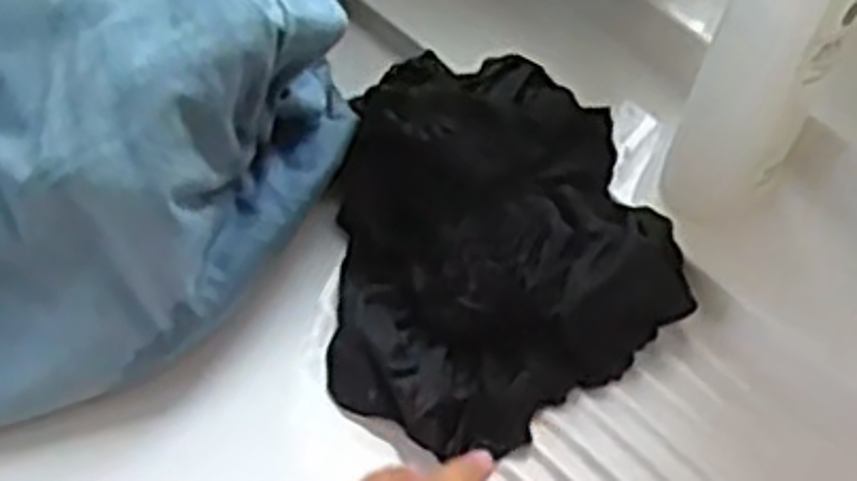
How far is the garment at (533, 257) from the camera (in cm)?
58.7
